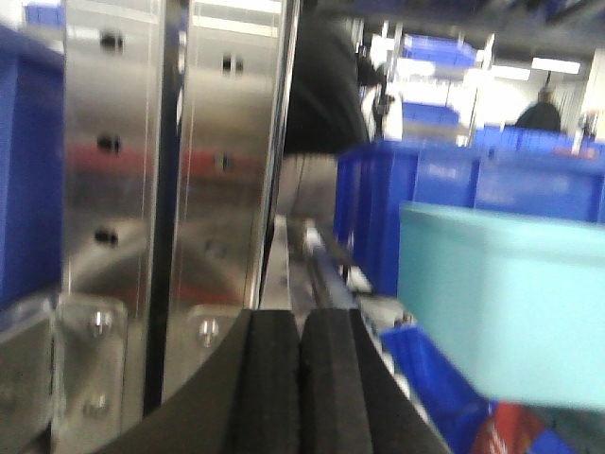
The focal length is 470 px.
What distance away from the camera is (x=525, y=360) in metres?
0.293

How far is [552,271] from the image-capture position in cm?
28.5

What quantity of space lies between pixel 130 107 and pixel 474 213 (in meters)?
0.398

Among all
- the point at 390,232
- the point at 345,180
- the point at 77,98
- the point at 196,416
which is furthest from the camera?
the point at 345,180

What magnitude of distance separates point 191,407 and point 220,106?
193 millimetres

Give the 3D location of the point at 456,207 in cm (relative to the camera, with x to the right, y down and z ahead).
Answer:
(18.0, 0.2, 51.0)

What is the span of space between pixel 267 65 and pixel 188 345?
0.166 m

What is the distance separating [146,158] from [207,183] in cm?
3.4

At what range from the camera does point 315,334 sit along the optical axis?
0.098 metres

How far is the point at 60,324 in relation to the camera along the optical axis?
263 millimetres

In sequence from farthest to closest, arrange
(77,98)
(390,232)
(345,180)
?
1. (345,180)
2. (390,232)
3. (77,98)

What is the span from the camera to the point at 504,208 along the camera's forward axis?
1.670ft

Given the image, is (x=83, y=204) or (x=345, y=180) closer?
(x=83, y=204)

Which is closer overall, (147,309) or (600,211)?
(147,309)

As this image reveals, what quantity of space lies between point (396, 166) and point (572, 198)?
7.85 inches

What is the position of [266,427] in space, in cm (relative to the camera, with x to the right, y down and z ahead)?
(-0.4, 3.5, 7.4)

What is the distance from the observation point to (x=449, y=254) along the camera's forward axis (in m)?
0.354

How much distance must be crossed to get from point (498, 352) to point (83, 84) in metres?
0.288

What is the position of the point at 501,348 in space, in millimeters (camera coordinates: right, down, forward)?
(133, 90, 296)

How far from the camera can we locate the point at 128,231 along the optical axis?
0.254 metres

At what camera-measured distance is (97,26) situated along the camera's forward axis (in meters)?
0.235

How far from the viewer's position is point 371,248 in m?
0.557

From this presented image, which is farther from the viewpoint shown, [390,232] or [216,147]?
[390,232]
